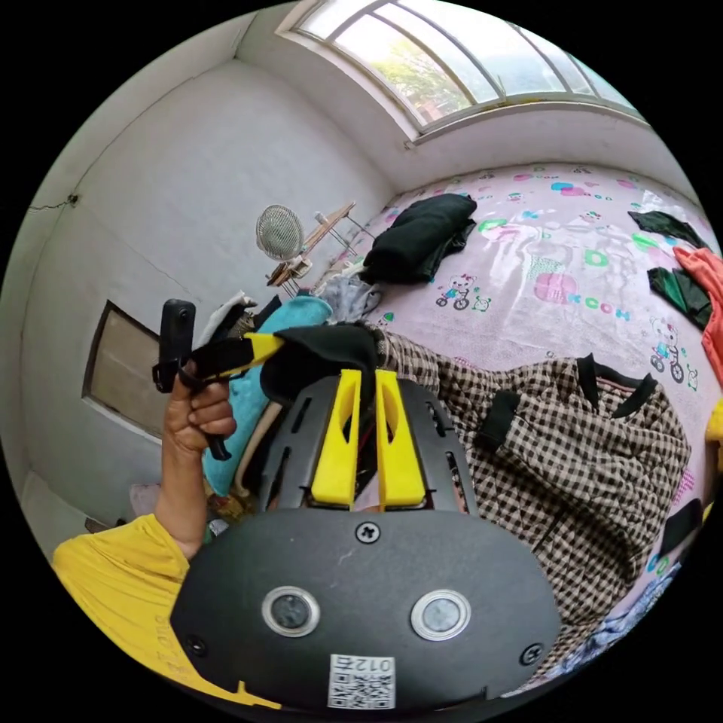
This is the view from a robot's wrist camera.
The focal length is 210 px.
- Is the spot at (430, 324) nearer the camera than the spot at (230, 257), or is it the reverse?
- That's the spot at (430, 324).
- How far into the scene is the spot at (538, 271), counting from the camera?
- That's 0.489 m.
- What is the distance between the camera and the spot at (548, 391)?
- I'd estimate 0.331 m.
- The spot at (245, 442) and the spot at (538, 271): distance?
- The distance is about 0.928 m.
- Find the distance between the spot at (199, 268) and the camera.
- 1.179 m or so.
- how far the spot at (430, 324) from the spot at (199, 268)
- Best guess: 1.589 m.
- Is the camera closer to the spot at (389, 303) than to the spot at (245, 442)? Yes or no?
- No
